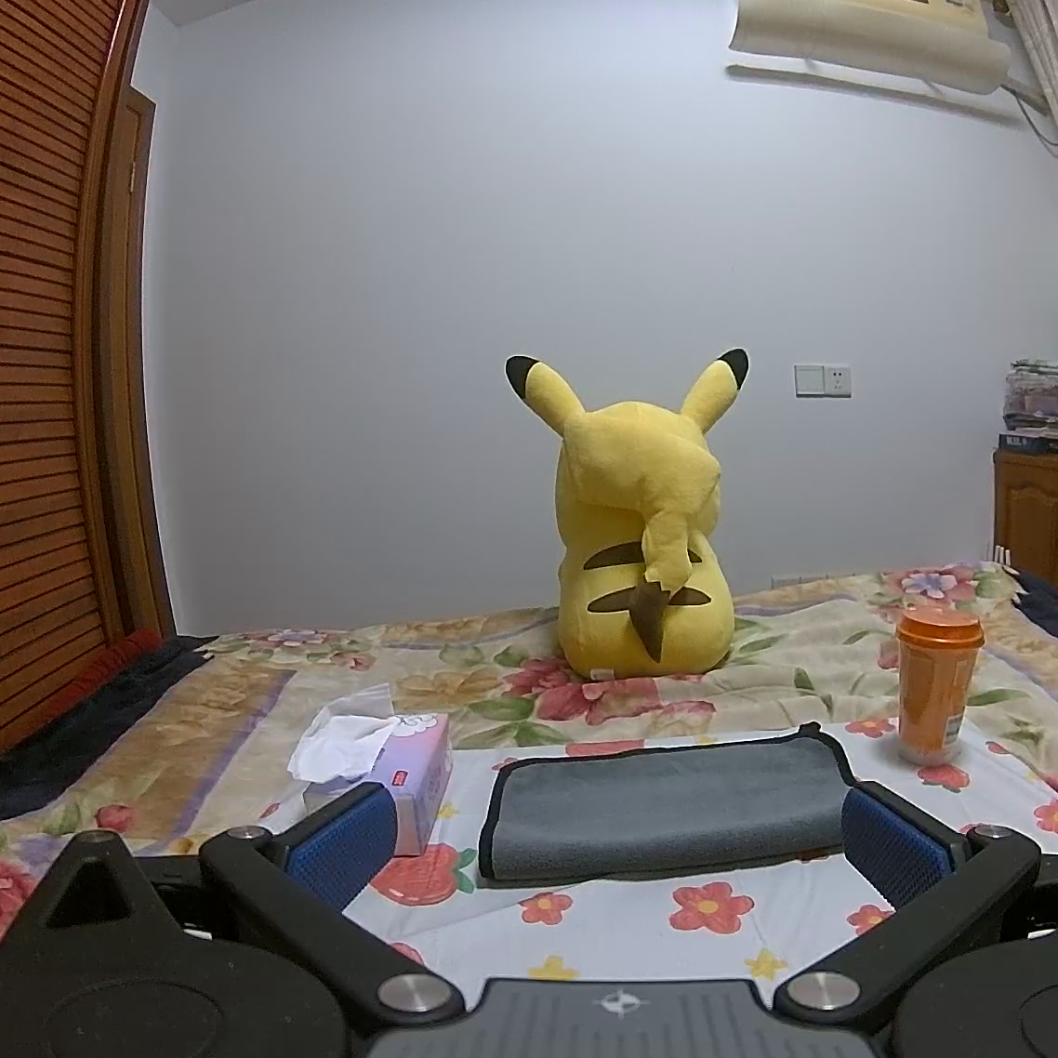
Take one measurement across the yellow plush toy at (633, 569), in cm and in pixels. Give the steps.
Physical size ~ 34.9 cm
Edges: (628, 402), (637, 675)
Size in pixels = sqrt((637 - 628)**2 + (675 - 402)**2) = 273 px
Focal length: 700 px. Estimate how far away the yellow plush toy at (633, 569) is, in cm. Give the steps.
Depth = focal length * physical size / size in pixels = 700 * 34.9 / 273 = 89.5 cm
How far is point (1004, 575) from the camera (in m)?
1.136
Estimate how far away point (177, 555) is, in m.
1.738
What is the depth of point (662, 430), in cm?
82.6
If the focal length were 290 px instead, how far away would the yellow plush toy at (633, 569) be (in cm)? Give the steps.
Depth = focal length * physical size / size in pixels = 290 * 34.9 / 273 = 37.1 cm
